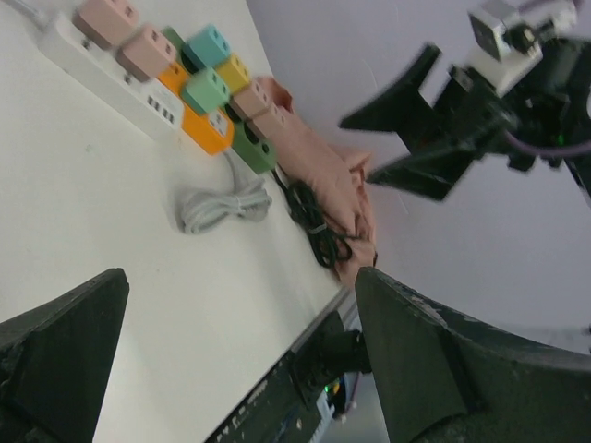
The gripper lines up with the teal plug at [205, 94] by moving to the left.
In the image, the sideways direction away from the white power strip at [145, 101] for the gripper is right.
